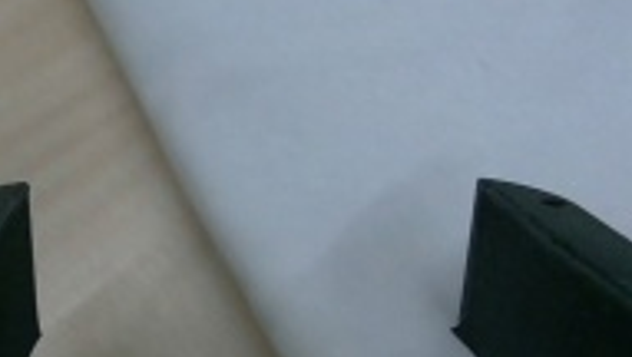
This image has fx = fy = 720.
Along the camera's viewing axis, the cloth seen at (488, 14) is 15.0 cm out.
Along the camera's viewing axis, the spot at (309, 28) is 14.7 cm out.
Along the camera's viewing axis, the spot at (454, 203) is 11.5 cm out.
